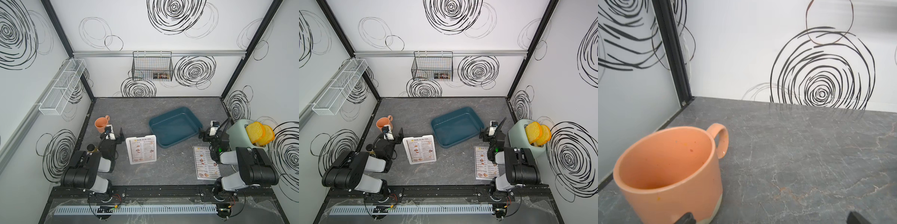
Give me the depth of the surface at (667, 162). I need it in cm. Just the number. 21.5
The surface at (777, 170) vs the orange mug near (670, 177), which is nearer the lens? orange mug near (670, 177)
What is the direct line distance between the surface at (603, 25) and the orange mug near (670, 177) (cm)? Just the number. 29.2
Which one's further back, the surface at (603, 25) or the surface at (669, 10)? surface at (669, 10)
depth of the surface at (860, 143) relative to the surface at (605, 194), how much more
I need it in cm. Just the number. 6.0
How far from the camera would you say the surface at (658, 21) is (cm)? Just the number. 46.0
